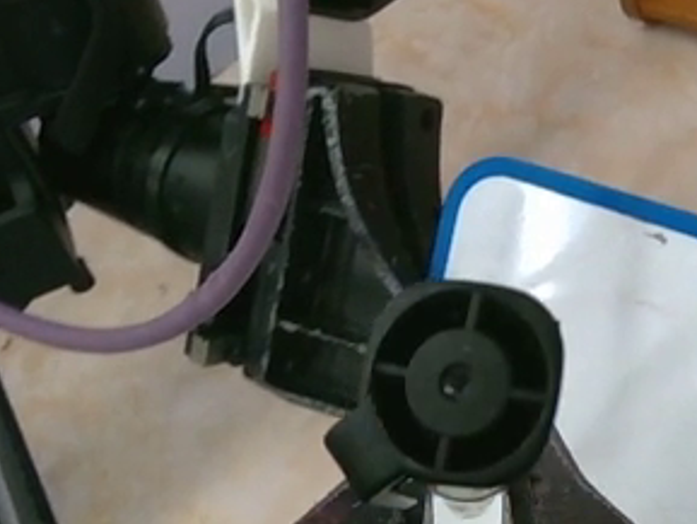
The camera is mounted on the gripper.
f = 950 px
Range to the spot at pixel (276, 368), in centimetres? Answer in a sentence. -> In camera coordinates, the spot at pixel (276, 368) has a depth of 30.4 cm.
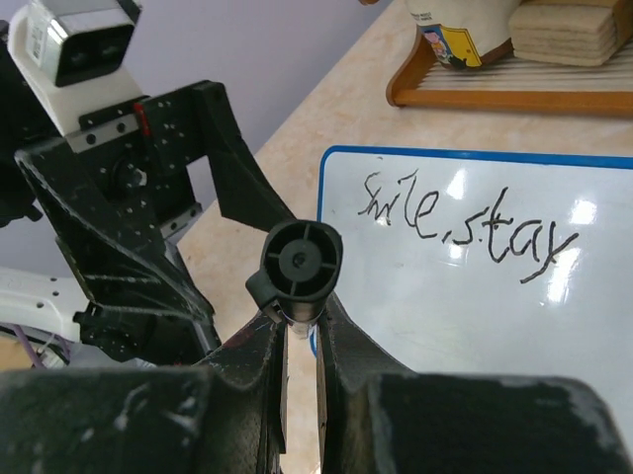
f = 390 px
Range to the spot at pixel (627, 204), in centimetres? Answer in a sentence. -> In camera coordinates, the spot at pixel (627, 204) has a depth of 18.8 cm.
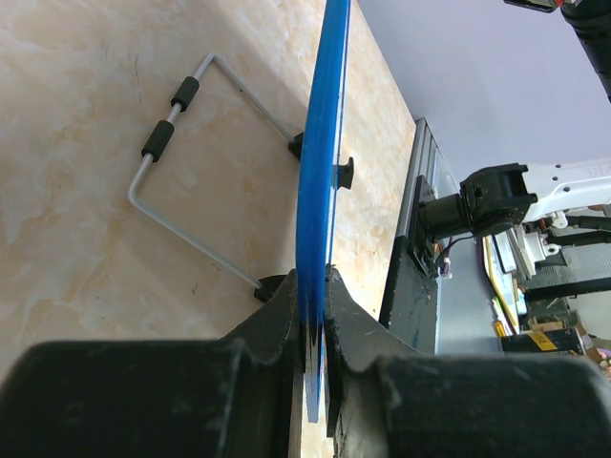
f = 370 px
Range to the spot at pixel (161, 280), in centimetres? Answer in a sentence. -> In camera coordinates, the spot at pixel (161, 280) has a depth of 20.1 cm.
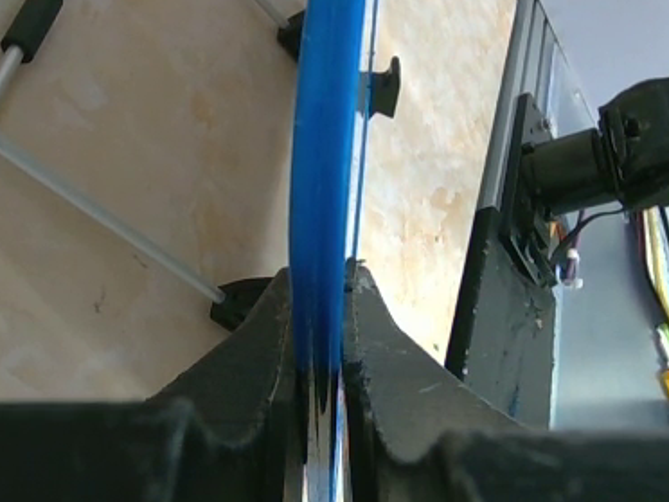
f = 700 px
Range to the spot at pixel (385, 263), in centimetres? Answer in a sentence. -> In camera coordinates, the spot at pixel (385, 263) has a depth of 37.3 cm.
